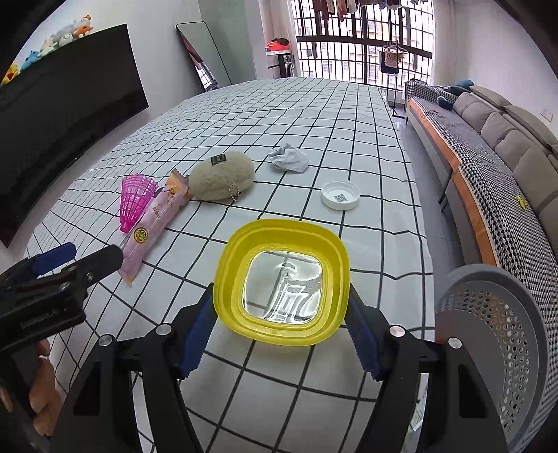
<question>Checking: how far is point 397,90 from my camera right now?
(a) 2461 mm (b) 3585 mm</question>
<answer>a</answer>
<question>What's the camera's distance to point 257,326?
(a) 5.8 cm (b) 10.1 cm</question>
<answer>b</answer>
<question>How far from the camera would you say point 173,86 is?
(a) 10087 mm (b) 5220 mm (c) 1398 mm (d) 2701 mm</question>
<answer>c</answer>
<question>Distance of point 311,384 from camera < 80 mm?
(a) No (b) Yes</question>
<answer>a</answer>
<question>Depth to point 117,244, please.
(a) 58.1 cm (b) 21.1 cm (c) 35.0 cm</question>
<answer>b</answer>
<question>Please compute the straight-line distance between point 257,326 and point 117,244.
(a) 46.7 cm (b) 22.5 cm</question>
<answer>b</answer>
